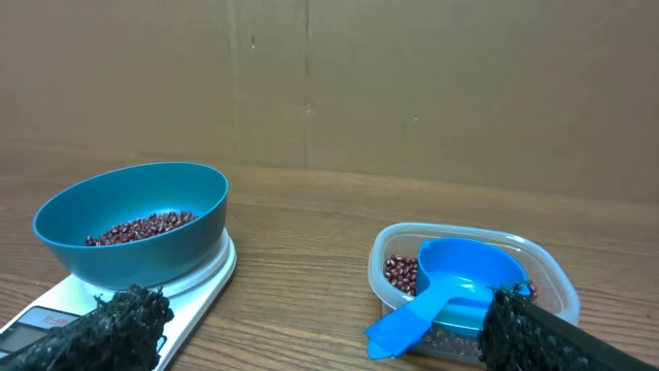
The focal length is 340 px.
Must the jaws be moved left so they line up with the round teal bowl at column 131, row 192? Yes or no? Yes.
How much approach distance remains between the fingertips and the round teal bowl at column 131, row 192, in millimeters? Along the tool axis, the round teal bowl at column 131, row 192 sits beyond the tool tip by 274 mm.
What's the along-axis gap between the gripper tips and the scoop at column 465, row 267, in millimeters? For the fingertips to be even with the scoop at column 465, row 267, the arm must advance 185 mm.
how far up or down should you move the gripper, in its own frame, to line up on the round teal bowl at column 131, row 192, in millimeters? The gripper's vertical error to the round teal bowl at column 131, row 192, expressed in its own frame, is 98 mm down.
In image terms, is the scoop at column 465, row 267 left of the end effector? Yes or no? No.
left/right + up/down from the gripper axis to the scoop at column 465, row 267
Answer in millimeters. To center the scoop at column 465, row 267 on the tool axis, the gripper moves 132 mm right and 133 mm down.
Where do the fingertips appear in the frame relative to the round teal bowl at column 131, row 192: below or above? The fingertips appear below the round teal bowl at column 131, row 192 in the frame.
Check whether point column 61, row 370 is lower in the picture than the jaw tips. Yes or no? Yes.
